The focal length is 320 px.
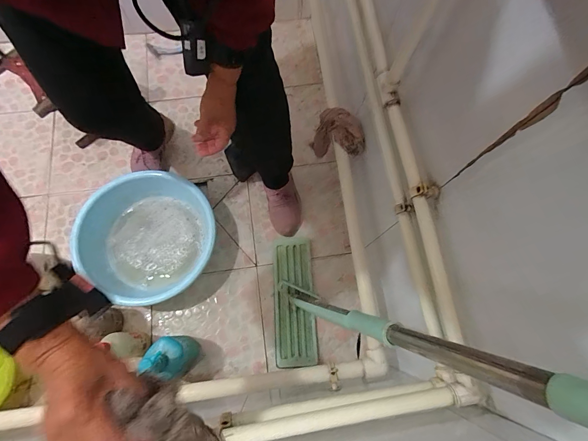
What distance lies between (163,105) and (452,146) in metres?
0.92

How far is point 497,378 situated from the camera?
22.9cm

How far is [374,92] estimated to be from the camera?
566 mm

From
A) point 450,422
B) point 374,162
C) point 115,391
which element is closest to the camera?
point 115,391

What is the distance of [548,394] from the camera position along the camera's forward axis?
18.9 cm

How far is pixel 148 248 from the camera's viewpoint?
901 millimetres

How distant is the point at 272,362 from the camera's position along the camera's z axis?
839 millimetres

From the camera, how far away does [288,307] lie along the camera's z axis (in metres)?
0.88

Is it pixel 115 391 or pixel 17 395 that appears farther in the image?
pixel 17 395

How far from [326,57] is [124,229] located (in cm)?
73.5

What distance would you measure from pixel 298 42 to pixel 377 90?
657 mm

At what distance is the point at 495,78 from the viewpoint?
0.33 metres

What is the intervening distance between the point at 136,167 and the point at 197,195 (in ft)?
0.75

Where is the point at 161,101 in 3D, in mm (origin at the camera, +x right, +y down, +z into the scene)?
(-430, -384, 1029)

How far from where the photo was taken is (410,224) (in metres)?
0.52

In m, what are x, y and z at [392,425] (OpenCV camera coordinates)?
(0.128, 0.266, 0.413)

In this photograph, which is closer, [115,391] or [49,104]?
[115,391]

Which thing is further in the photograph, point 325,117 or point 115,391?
point 325,117

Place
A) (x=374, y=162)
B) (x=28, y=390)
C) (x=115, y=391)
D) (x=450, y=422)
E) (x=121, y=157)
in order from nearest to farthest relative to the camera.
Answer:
(x=115, y=391), (x=450, y=422), (x=374, y=162), (x=28, y=390), (x=121, y=157)

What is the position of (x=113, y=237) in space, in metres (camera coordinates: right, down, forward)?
(-0.516, 0.048, 0.910)

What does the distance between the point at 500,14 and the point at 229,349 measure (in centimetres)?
85.8

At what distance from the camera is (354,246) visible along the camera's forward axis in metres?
0.70

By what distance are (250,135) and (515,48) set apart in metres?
0.66
